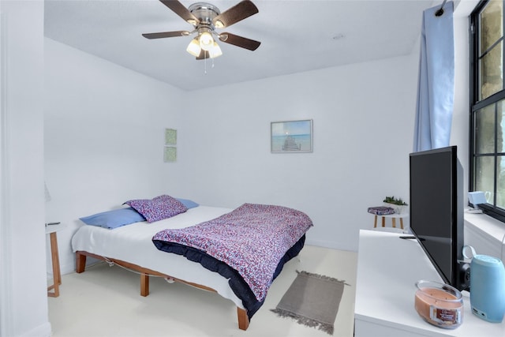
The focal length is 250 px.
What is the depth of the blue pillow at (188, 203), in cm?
369.9
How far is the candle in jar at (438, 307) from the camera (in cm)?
77.1
